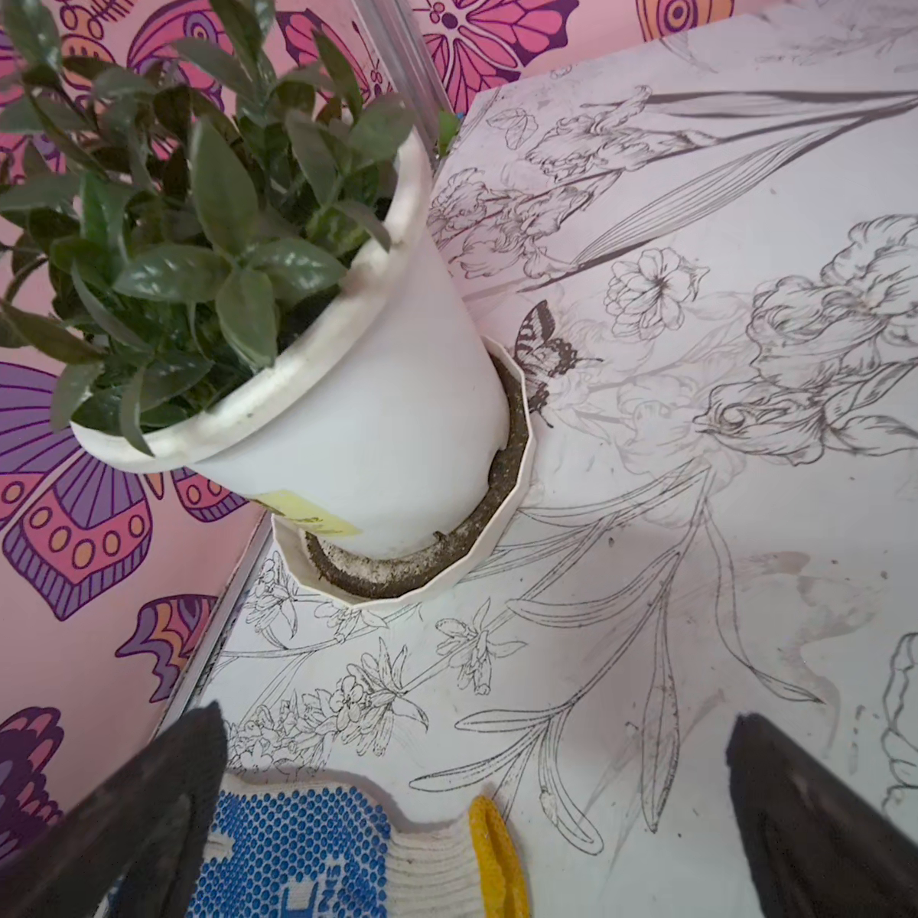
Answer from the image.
fingers to the green plant near (182, 253) forward along the approach axis:
2.6 in
the white flowerpot near (360, 434) distance from viewpoint:
7.6 in
in-plane offset from the tool axis to the white flowerpot near (360, 434):
left 1.7 in, then up 0.2 in
lateral correction for the green plant near (182, 253):
left
